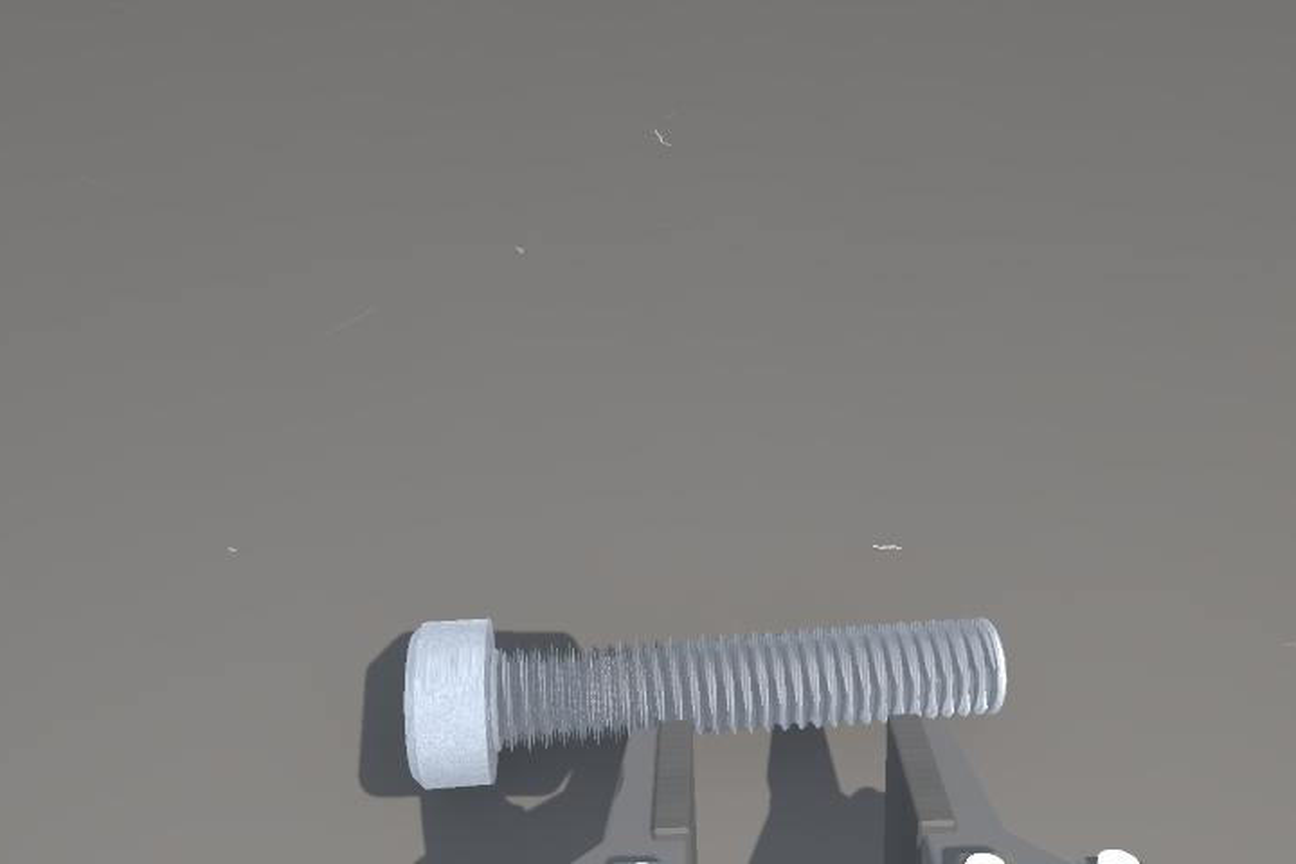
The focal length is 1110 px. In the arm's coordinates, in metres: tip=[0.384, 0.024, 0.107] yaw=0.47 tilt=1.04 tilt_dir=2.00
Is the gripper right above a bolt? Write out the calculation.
Bolt: pixel (683, 684)
Going straight down, the gripper lands: below the picture
Error right in the picture ≈ -0.014 m
Error up in the picture ≈ 0.036 m
Picture right, in the arm's axes = (cos(yaw), sin(yaw)) = (cos(0.47), sin(0.47)) = (0.892, 0.453)
Picture up, in the arm's axes = (-sin(yaw), cos(yaw)) = (-0.453, 0.892)
Move = error right × picture right + error up × picture up = -0.014 × (0.892, 0.453) + 0.036 × (-0.453, 0.892) = (-0.029, 0.026) m
New position = tip + move = (0.384, 0.024) + (-0.029, 0.026) = (0.355, 0.050) m
Distance to move = √((-0.029)² + 0.026²) = 0.039 m
Lined up (within 0.02 m)? 0.039 ≥ 0.02, so no
